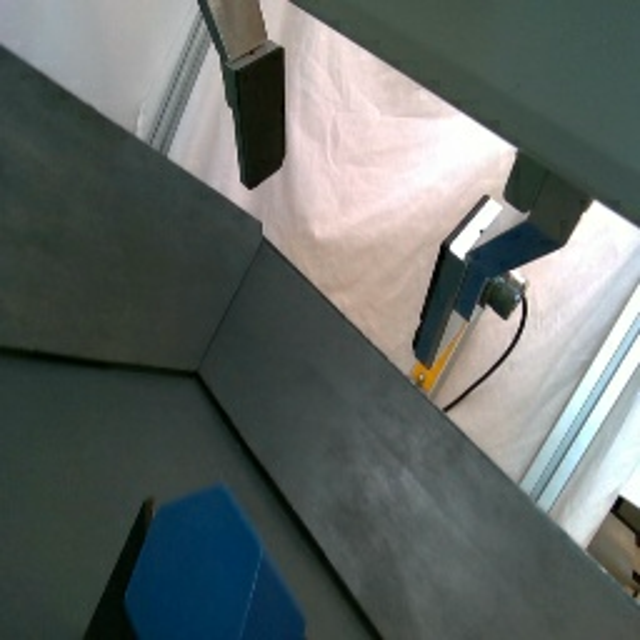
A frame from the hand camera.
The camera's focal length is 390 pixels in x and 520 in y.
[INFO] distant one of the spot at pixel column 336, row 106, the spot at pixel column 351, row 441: The spot at pixel column 336, row 106
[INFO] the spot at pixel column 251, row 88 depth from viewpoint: 5.3 inches
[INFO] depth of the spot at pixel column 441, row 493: 16.9 inches
